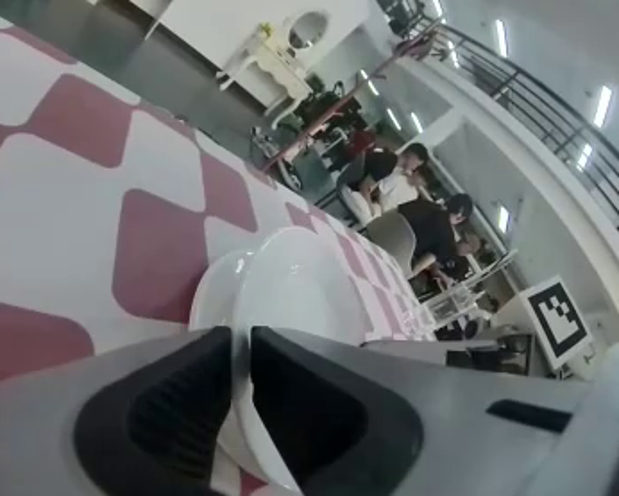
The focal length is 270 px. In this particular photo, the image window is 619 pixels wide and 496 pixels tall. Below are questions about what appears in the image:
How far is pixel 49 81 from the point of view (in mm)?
104

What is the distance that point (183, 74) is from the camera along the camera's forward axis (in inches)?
81.14

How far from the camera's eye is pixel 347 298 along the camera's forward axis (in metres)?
0.195

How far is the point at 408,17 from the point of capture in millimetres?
4632

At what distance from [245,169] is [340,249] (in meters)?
0.206

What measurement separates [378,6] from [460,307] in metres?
5.987

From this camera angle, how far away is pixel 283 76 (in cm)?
287.6

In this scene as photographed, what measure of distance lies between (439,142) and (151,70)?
162.67 inches

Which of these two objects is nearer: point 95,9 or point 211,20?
point 95,9

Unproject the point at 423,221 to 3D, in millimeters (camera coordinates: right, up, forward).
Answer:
(736, 156, 1758)

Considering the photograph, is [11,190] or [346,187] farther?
[346,187]

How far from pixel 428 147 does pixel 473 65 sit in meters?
1.994

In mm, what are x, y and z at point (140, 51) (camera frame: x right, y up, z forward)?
(-1367, 1659, 1595)

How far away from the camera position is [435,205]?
1845 millimetres

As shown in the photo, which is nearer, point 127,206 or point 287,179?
point 127,206

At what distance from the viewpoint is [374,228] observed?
189.3 cm

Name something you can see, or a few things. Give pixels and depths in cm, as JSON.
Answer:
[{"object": "held plate", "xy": [303, 292], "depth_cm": 16.8}]

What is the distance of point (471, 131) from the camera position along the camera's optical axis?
4.405 meters
